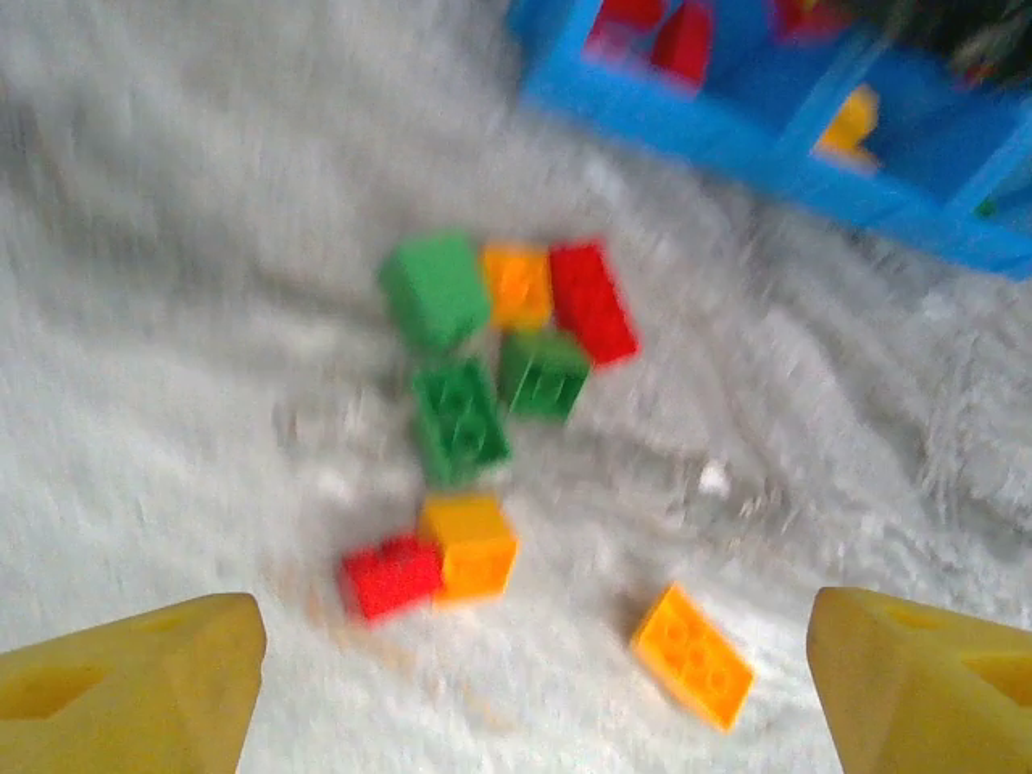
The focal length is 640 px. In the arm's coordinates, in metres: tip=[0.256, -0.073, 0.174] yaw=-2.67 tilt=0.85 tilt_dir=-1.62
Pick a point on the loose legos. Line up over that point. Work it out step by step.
Loose legos: at (484, 420)
Spot straight below the gripper: (308, 585)
Gap right in the image ≈ 0.062 m
Gap up in the image ≈ 0.066 m
Image right, in the arm's axes = (cos(yaw), sin(yaw)) = (cos(-2.67), sin(-2.67)) = (-0.891, -0.454)
Image up, in the arm's axes = (-sin(yaw), cos(yaw)) = (0.454, -0.891)
Move = gap right · image right + gap up · image up = 0.062 · (-0.891, -0.454) + 0.066 · (0.454, -0.891) = (-0.025, -0.087) m
Target = tip + move = (0.256, -0.073) + (-0.025, -0.087) = (0.231, -0.160) m
Distance to move = √((-0.025)² + (-0.087)²) = 0.091 m
Lined up before moving (within 0.02 m)? 0.091 ≥ 0.02, so no
